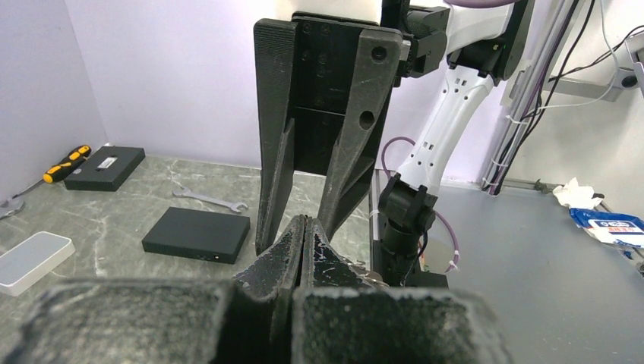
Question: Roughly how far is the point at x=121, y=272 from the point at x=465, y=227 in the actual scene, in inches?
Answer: 25.3 in.

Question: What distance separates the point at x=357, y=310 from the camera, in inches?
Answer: 1.3 in.

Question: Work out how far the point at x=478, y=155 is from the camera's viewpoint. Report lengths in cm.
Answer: 80.2 cm.

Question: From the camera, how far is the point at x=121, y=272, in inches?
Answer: 20.5 in.

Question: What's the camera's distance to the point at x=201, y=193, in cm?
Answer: 71.1 cm.

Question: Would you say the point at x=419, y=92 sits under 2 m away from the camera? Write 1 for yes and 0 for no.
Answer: 1

